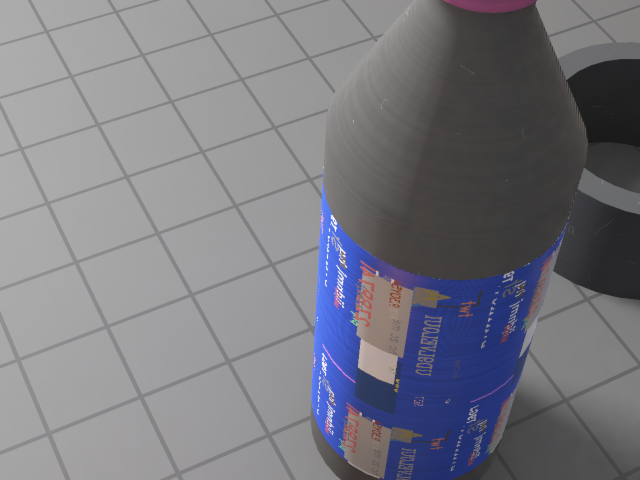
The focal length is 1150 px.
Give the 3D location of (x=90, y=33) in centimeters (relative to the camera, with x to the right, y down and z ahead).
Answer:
(-10.7, -9.7, 53.9)

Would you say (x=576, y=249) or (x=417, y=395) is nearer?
(x=417, y=395)

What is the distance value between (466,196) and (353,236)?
37 mm

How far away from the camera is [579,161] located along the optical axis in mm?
290

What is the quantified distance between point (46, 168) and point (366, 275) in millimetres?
221

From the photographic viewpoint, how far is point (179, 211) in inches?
18.51

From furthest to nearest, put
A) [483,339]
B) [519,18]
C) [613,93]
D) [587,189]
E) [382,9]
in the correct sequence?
[382,9] → [613,93] → [587,189] → [483,339] → [519,18]

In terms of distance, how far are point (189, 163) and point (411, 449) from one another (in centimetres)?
18.1

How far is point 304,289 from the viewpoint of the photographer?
44.7 centimetres

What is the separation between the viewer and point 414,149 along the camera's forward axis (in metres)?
0.274

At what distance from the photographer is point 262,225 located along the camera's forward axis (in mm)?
467

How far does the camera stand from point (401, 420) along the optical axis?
0.348 m

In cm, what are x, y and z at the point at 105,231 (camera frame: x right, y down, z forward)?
(-8.6, -0.3, 46.2)

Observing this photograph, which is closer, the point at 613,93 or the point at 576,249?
the point at 576,249

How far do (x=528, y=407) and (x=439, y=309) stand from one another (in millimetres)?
127

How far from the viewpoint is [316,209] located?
1.553 feet

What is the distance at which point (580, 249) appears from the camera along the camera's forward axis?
43.9cm

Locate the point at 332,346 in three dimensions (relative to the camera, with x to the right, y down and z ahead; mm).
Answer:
(4, 32, 345)

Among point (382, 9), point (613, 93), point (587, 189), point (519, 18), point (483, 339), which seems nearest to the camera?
point (519, 18)

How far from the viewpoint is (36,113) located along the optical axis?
504mm

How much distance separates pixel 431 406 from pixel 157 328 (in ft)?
0.434

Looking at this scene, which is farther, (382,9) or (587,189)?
(382,9)
